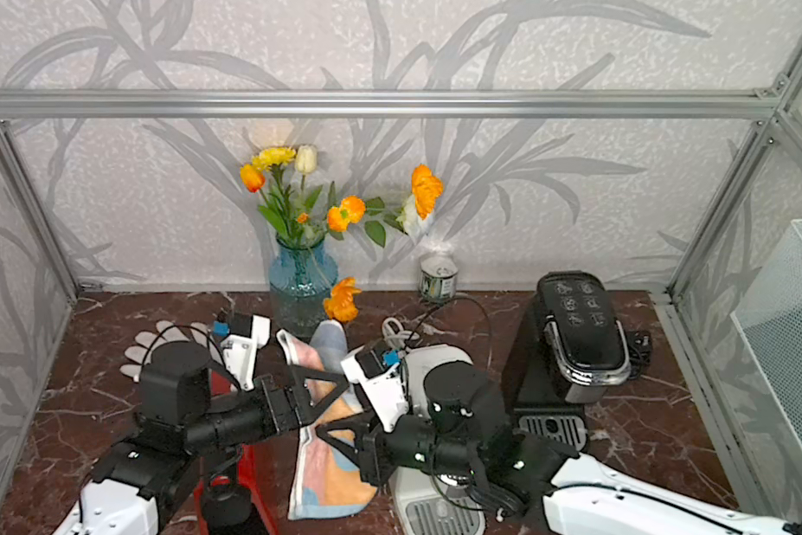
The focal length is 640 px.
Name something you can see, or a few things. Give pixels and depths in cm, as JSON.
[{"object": "blue glass vase with flowers", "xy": [305, 293], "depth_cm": 107.8}, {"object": "small green can", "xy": [439, 276], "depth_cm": 118.0}]
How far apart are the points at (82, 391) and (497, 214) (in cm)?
79.5
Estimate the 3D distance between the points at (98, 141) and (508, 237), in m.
0.736
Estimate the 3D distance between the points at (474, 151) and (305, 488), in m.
0.637
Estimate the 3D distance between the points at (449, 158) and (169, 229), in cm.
52.0
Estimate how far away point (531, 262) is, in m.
1.242
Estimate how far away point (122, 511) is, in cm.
53.9
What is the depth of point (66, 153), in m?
1.046
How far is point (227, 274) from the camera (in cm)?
125.8
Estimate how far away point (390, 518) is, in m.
0.939
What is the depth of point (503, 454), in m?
0.616
